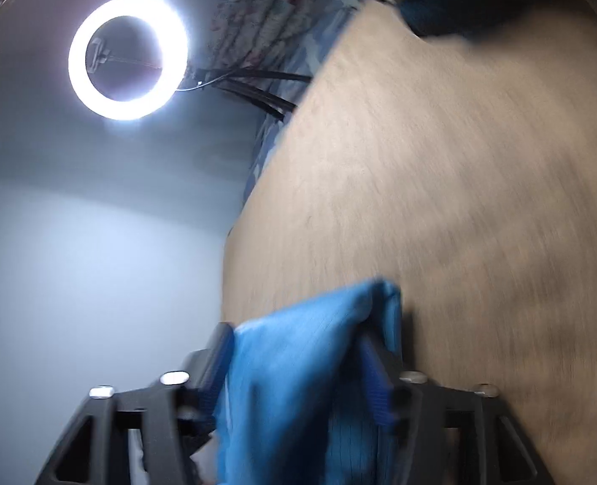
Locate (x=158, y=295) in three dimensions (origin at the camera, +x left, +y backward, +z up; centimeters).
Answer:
(34.8, -56.8, -12.6)

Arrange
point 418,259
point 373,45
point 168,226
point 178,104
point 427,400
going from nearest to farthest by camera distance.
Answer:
point 427,400, point 418,259, point 373,45, point 168,226, point 178,104

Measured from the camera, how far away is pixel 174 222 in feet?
2.17

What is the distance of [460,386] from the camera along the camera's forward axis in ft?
0.28

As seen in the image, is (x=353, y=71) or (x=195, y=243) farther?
(x=195, y=243)

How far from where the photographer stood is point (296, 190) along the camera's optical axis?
0.34m

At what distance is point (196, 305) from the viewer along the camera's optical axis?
0.61 meters

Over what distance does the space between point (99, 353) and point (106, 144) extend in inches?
25.25

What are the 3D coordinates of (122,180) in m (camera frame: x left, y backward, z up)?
(0.518, -0.627, 0.192)

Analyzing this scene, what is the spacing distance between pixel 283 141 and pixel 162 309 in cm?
47.5

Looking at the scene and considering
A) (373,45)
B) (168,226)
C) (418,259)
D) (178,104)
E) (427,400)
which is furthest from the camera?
(178,104)

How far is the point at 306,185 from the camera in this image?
0.31 meters

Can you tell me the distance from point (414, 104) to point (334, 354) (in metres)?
0.17

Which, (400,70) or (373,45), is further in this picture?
(373,45)

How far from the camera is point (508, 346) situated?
2.82 inches

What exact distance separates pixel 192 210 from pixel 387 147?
2.106 feet

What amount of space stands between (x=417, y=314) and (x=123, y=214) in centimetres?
73.0

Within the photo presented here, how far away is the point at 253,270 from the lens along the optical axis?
1.475ft

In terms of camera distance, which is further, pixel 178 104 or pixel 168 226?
pixel 178 104

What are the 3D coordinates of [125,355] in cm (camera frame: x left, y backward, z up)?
(41.0, -47.1, -25.9)

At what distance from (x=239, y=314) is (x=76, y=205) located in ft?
1.88

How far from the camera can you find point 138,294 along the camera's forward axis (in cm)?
54.4

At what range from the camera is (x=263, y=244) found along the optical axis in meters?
0.42
